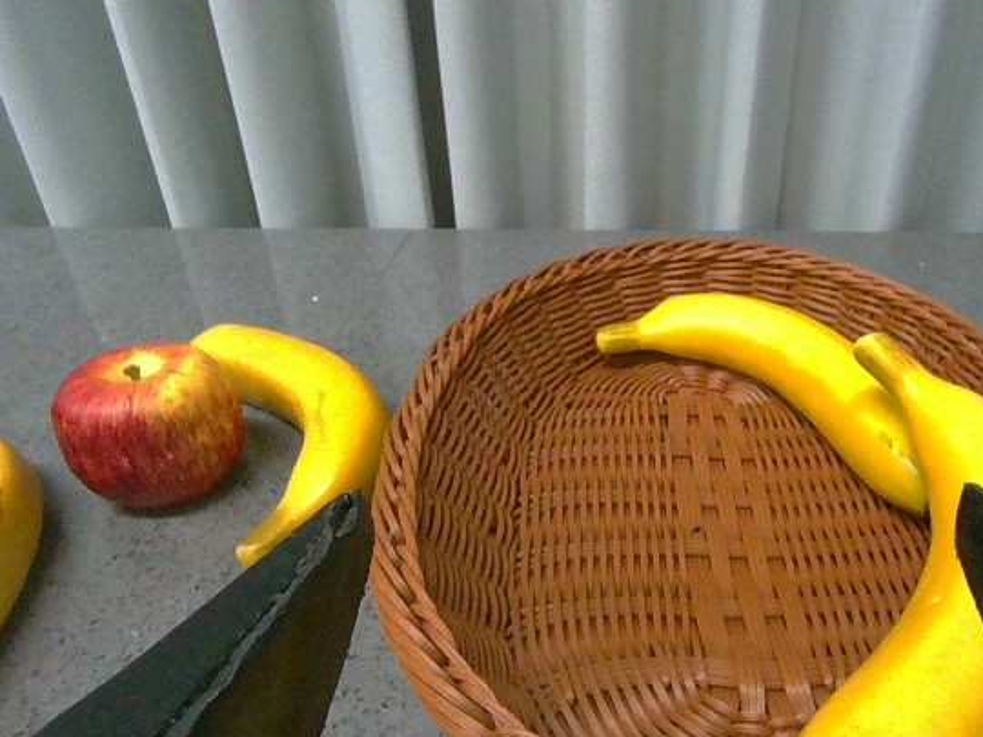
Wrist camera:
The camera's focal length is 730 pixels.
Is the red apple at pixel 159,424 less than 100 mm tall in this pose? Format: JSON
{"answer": true}
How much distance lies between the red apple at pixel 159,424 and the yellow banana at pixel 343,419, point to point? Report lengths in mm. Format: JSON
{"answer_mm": 73}
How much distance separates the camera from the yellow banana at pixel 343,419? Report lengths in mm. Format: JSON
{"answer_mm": 320}
